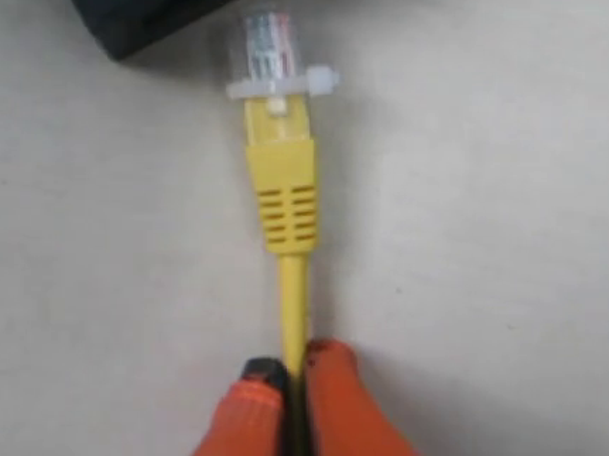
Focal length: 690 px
pixel (x=560, y=109) distance to camera: 5 inches
measured depth of pixel (x=358, y=68): 5 inches
pixel (x=430, y=315) to pixel (x=560, y=109) straight line: 2 inches
line length pixel (x=153, y=274) to pixel (x=455, y=364): 2 inches
pixel (x=190, y=34) distance to camera: 5 inches
camera depth of pixel (x=366, y=99): 5 inches
